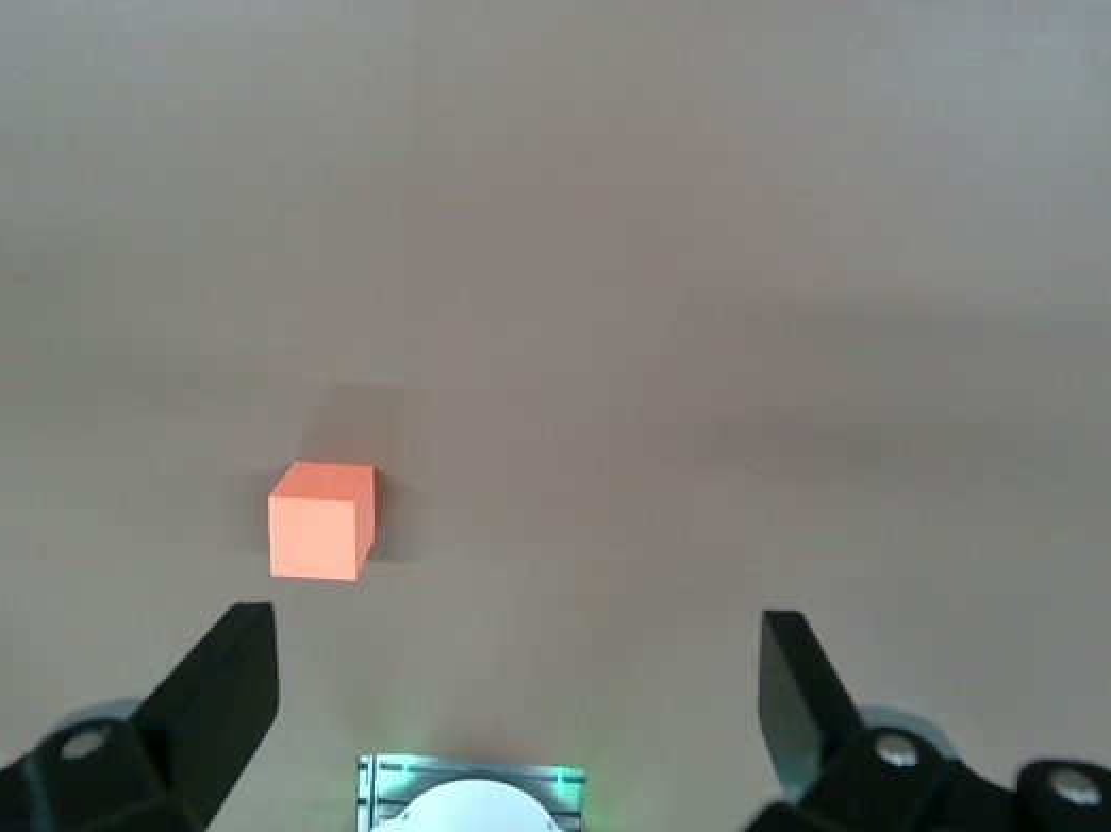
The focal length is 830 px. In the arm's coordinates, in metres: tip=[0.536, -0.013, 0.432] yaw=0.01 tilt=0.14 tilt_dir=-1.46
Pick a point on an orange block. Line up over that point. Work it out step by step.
Orange block: at (322, 503)
Where the gripper would land: (549, 254)
Error right in the image: about -0.161 m
Error up in the image: about -0.163 m
Image right, in the arm's axes = (cos(yaw), sin(yaw)) = (cos(0.01), sin(0.01)) = (1.000, 0.010)
Image up, in the arm's axes = (-sin(yaw), cos(yaw)) = (-0.010, 1.000)
Move = error right * image right + error up * image up = -0.161 * (1.000, 0.010) + (-0.163) * (-0.010, 1.000) = (-0.159, -0.165) m
Goal = tip + move = (0.536, -0.013) + (-0.159, -0.165) = (0.377, -0.178) m
Length of the move = sqrt((-0.159)^2 + (-0.165)^2) = 0.229 m
Already lined up (within 0.02 m)? 0.229 >= 0.02, so no
